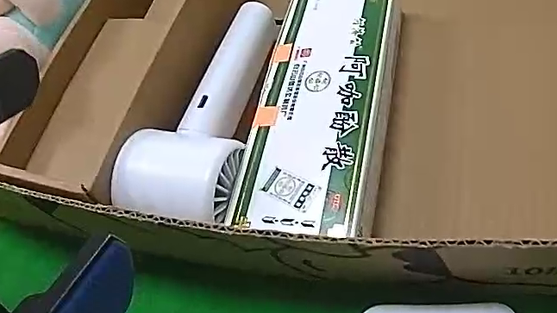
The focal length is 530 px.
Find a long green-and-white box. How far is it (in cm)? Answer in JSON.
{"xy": [312, 161], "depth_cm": 25.3}
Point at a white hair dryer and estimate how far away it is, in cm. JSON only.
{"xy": [183, 172], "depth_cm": 24.2}
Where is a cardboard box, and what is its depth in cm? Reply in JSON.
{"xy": [552, 106], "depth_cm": 29.1}
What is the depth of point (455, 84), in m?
0.32
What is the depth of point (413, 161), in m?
0.29
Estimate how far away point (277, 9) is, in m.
0.39
